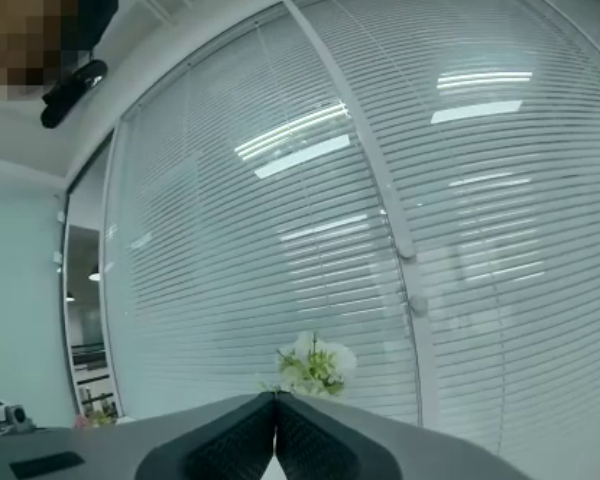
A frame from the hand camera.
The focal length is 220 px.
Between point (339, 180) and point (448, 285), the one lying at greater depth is point (339, 180).
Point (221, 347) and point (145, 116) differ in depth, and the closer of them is point (221, 347).
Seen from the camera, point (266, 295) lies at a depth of 19.5in.
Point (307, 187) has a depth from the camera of 20.9in.
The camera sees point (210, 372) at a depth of 19.3in.
